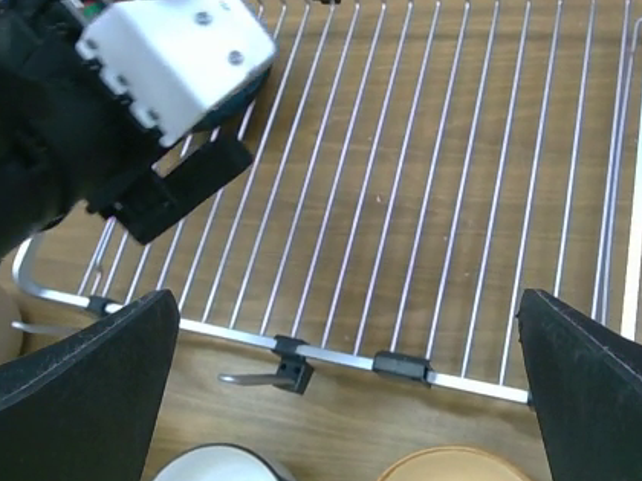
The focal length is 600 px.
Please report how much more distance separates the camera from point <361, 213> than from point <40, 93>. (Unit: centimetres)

About 21.6 centimetres.

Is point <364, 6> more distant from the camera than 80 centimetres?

No.

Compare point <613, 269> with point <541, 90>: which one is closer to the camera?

Point <613, 269>.

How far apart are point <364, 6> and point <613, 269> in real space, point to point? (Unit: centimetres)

About 33.3 centimetres.

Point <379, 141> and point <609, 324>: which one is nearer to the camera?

Point <609, 324>.

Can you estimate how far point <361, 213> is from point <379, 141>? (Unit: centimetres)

About 6.6 centimetres.

